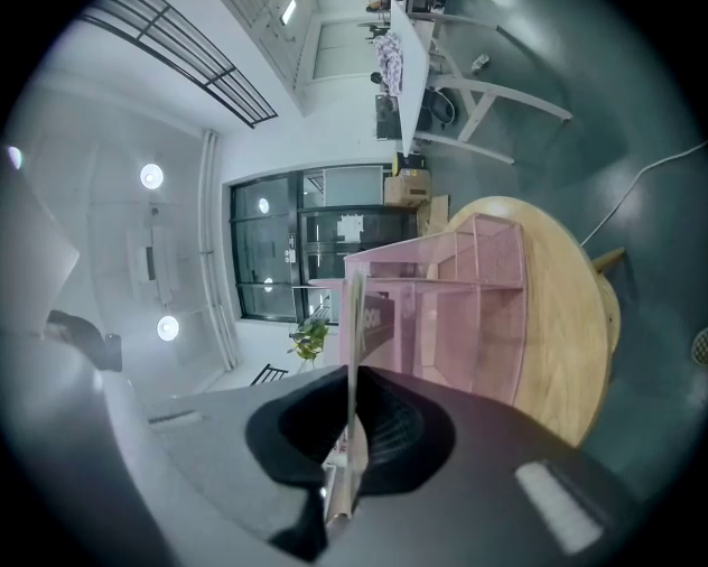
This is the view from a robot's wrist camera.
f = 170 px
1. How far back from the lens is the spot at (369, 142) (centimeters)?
268.1 centimeters
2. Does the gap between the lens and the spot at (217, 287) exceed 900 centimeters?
No
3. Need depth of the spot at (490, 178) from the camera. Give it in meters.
0.948 meters
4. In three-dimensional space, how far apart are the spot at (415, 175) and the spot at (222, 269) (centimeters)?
453.4 centimeters
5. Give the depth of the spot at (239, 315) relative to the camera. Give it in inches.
158.0 inches
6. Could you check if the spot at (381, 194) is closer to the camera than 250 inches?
Yes
